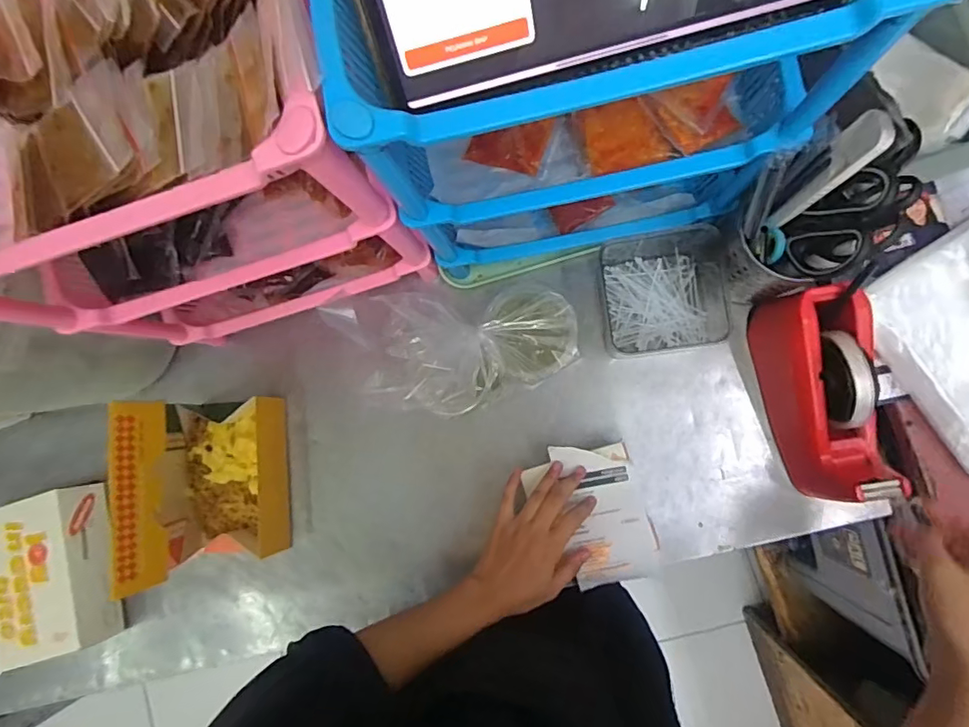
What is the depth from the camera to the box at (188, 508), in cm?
52.6
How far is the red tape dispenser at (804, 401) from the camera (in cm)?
49.2
